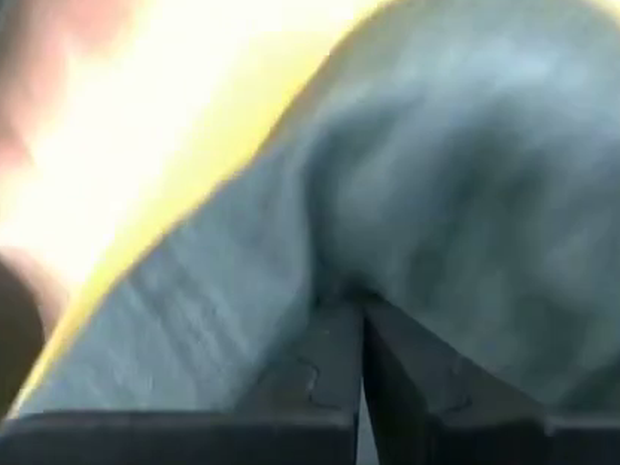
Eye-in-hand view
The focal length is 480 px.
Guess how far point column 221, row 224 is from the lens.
Somewhere near 10.3 centimeters.

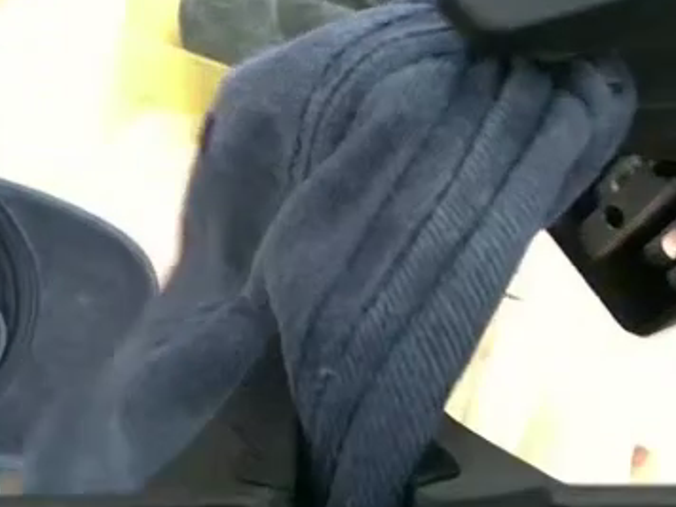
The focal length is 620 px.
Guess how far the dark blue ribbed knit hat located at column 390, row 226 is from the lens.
Somewhere near 8.0 centimeters.

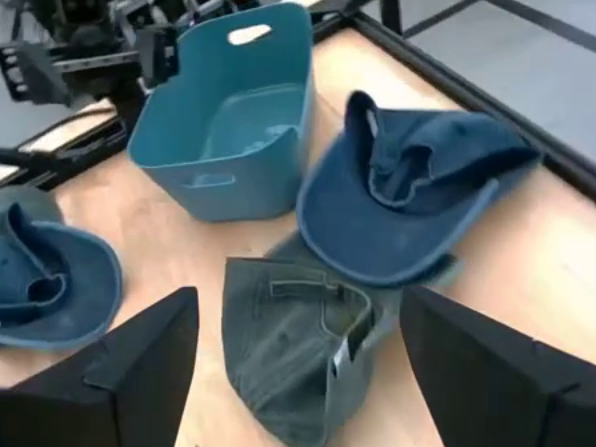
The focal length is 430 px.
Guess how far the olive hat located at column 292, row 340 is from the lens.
Somewhere near 38.6 centimeters.

